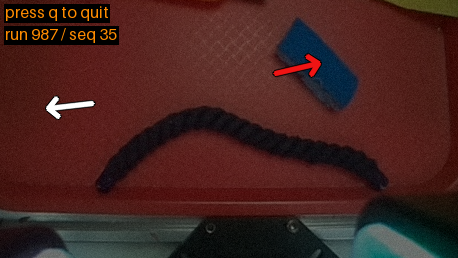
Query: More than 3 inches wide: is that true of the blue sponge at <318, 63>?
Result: nope
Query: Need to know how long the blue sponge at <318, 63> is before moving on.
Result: 2.8 inches.
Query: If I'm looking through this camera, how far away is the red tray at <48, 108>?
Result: That's 11.5 inches.
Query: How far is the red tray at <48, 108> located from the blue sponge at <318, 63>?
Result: That's roughly 8.5 inches.
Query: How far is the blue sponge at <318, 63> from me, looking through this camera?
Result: It's 10.9 inches away.
